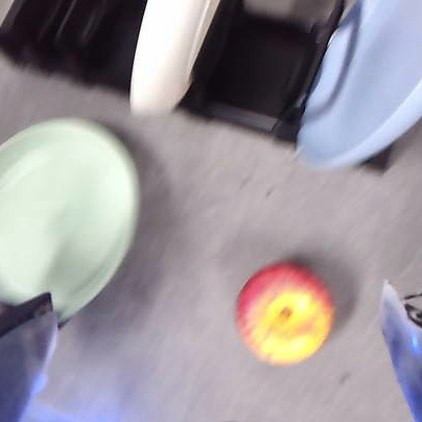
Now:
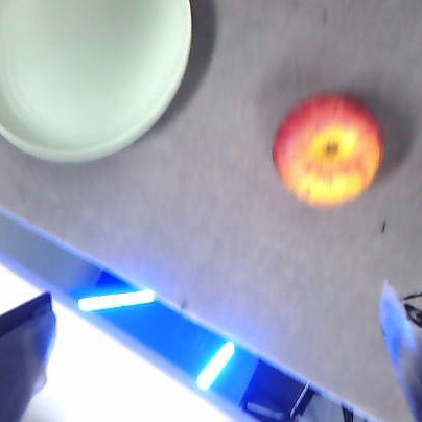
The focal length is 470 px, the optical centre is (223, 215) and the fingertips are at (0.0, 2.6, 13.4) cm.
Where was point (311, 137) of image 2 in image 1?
[269, 303]
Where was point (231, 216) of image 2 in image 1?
[203, 374]
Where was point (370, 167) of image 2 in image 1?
[323, 327]
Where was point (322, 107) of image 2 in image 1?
[275, 276]
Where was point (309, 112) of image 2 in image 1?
[265, 280]
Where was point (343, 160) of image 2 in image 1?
[299, 322]
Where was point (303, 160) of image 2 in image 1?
[263, 324]
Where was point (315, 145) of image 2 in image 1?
[273, 310]
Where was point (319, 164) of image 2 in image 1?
[278, 327]
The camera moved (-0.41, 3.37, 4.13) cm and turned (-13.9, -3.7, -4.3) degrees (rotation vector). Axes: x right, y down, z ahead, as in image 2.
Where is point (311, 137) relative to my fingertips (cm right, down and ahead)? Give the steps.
Same point in image 1: (269, 303)
Lens distortion: small
With the camera's turn undone = (269, 303) rotated by (13.9, 3.7, 4.3) degrees = (297, 193)
Parallax in y = 193 - 137 = 56 px
Pixels from centre = 193 - 215 = -22 px
Depth = (focal length * move down - pixels from centre * move ahead) / parallax = (470 * 3.37 - (-22) * 4.13) / 56 = (1583.9 - (-90.86)) / 56 = 1674.76 / 56 = 29.9 cm
Right of the camera = (x - centre x) * depth / focal length = (311 - 223) * 29.9 / 470 = 5.6 cm
Down from the camera = (y - centre y) * depth / focal length = (137 - 215) * 29.9 / 470 = -5.0 cm
Offset = (right, down, depth) - fingertips = (5.6, -5.0, 29.9) - (0.0, 2.6, 13.4) = (5.6, -7.6, 16.5) cm
Between the fingers? no
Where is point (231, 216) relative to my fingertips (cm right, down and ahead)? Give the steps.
Same point in image 1: (203, 374)
Lens distortion: small
With the camera's turn undone = (203, 374) rotated by (13.9, 3.7, 4.3) degrees = (227, 254)
Parallax in y = 254 - 216 = 38 px
Pixels from centre = 254 - 215 = 39 px
Depth = (focal length * move down - pixels from centre * move ahead) / parallax = (470 * 3.37 - 39 * 4.13) / 38 = (1583.9 - 161.07) / 38 = 1422.83 / 38 = 37.4 cm
Right of the camera = (x - centre x) * depth / focal length = (231 - 223) * 37.4 / 470 = 0.6 cm
Down from the camera = (y - centre y) * depth / focal length = (216 - 215) * 37.4 / 470 = 0.1 cm
Offset = (right, down, depth) - fingertips = (0.6, 0.1, 37.4) - (0.0, 2.6, 13.4) = (0.6, -2.5, 24.0) cm
Between the fingers? no
